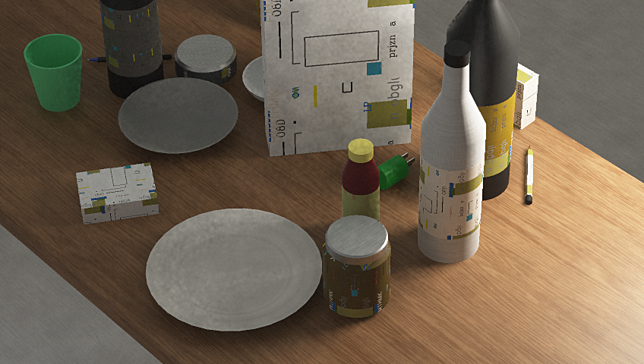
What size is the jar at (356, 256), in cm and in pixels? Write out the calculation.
Real size ≈ 12.0 cm
Endpoints: (356, 215), (356, 317)
Size in pixels = 317 − 215 = 102 px
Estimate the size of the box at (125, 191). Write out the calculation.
Real size ≈ 9.5 cm
Endpoints: (80, 198), (155, 187)
Size in pixels = √((155 − 80)² + (198 − 187)²) = 76 px
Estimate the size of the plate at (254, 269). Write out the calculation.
Real size ≈ 21.2 cm
Endpoints: (146, 269), (321, 269)
Size in pixels = 321 − 146 = 175 px
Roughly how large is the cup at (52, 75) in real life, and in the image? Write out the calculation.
Real size ≈ 10.3 cm
Endpoints: (52, 34), (52, 111)
Size in pixels = 111 − 34 = 77 px
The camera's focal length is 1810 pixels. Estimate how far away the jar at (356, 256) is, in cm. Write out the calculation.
Distance = focal length × real size / size in pixels = 1810 × 12.0 / 102 = 212.9 cm
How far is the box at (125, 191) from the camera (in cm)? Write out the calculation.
Distance = focal length × real size / size in pixels = 1810 × 9.5 / 76 = 226.2 cm
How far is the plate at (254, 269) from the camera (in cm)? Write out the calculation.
Distance = focal length × real size / size in pixels = 1810 × 21.2 / 175 = 219.3 cm
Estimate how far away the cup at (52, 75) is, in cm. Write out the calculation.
Distance = focal length × real size / size in pixels = 1810 × 10.3 / 77 = 242.1 cm
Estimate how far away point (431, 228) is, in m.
2.184
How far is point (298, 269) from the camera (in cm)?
219.2
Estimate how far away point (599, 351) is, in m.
2.099
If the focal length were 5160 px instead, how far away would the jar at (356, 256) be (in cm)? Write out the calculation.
Distance = focal length × real size / size in pixels = 5160 × 12.0 / 102 = 607.1 cm
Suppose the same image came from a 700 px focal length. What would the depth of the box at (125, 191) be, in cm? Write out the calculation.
Distance = focal length × real size / size in pixels = 700 × 9.5 / 76 = 87.5 cm
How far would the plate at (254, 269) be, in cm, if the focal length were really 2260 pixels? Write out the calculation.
Distance = focal length × real size / size in pixels = 2260 × 21.2 / 175 = 273.8 cm
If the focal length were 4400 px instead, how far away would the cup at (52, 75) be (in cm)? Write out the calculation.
Distance = focal length × real size / size in pixels = 4400 × 10.3 / 77 = 588.6 cm
